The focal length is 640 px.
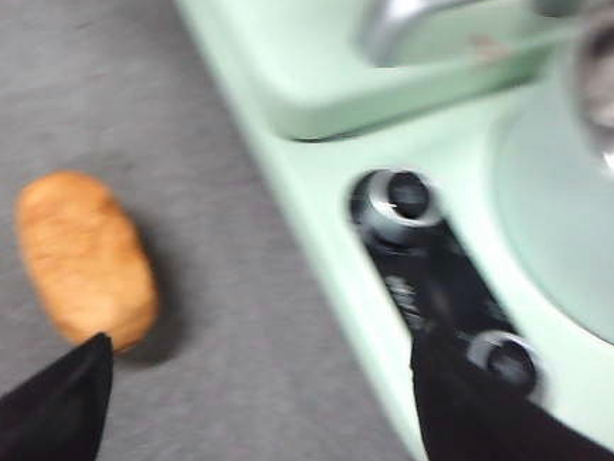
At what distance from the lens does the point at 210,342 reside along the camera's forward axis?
33.0 centimetres

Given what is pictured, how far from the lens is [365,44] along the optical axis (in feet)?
1.020

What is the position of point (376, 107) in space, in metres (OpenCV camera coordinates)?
(0.035, -0.063, 0.324)

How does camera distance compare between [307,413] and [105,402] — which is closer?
[105,402]

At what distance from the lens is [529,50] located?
1.139ft

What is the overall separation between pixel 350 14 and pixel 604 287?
175 millimetres

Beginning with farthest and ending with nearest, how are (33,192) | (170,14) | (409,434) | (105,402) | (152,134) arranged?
(170,14), (152,134), (33,192), (409,434), (105,402)

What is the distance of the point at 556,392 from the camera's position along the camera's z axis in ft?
0.974

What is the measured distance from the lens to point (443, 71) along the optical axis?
1.074 ft

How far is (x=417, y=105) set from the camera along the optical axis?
34.1 cm

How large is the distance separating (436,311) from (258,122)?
0.129m

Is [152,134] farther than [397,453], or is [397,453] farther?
[152,134]

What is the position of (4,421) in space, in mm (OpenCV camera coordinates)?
(-41, 26, 86)

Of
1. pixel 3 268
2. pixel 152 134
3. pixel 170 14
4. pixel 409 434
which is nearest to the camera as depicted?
pixel 409 434

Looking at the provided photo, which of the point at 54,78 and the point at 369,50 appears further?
the point at 54,78

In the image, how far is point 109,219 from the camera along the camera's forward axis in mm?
299

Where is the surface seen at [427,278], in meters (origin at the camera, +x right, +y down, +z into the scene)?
(0.056, 0.022, 0.307)

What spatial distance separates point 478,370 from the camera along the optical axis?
0.106m

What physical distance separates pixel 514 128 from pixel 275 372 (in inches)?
6.74

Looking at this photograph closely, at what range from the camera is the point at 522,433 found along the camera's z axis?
0.087 metres

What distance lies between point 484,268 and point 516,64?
117 millimetres

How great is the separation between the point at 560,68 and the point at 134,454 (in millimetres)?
258
